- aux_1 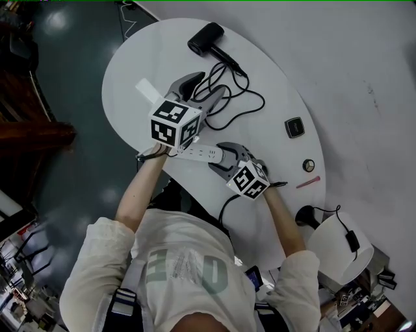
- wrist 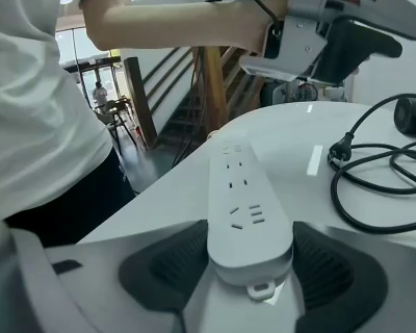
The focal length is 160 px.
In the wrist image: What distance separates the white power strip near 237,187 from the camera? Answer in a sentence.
The camera sees the white power strip near 237,187 at a depth of 12.1 centimeters.
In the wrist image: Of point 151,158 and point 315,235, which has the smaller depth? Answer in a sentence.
Measured from the camera, the closer of point 151,158 and point 315,235 is point 315,235.
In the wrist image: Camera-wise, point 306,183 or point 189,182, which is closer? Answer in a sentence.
Out of point 306,183 and point 189,182, closest to the camera is point 306,183.
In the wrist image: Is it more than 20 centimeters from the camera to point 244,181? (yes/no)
no
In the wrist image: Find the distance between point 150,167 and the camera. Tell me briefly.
The photo places point 150,167 at a depth of 219.9 centimeters.
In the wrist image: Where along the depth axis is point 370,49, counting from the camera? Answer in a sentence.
From where the picture was taken, point 370,49 is about 6.7 centimeters away.
